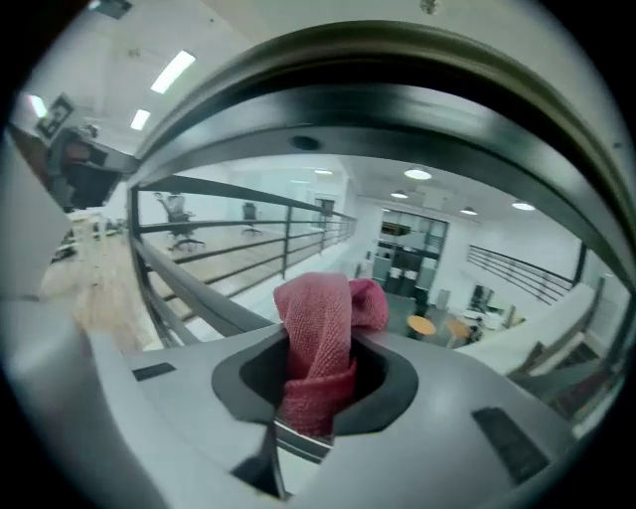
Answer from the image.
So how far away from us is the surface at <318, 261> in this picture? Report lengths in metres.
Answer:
approximately 2.61 metres
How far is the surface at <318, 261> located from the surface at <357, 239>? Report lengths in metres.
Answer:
approximately 5.62 metres
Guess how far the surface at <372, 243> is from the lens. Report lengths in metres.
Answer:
approximately 7.57 metres
